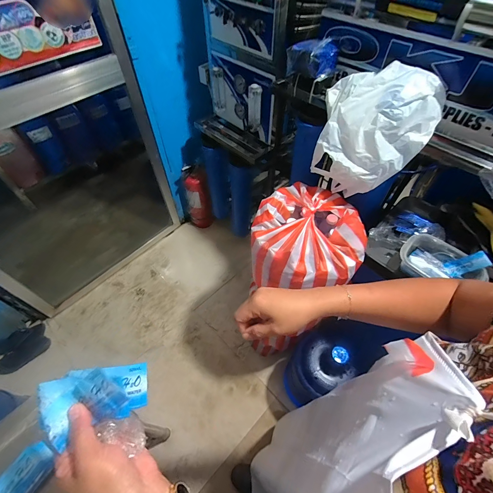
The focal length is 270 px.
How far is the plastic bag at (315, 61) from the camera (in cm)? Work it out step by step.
Opposite edges: (286, 59), (337, 59)
Physical span ≈ 14.1 cm
Span in pixels = 337 − 286 = 51 px
Distance from the camera = focal length × physical span / span in pixels = 270 × 14.1 / 51 = 74.6 cm
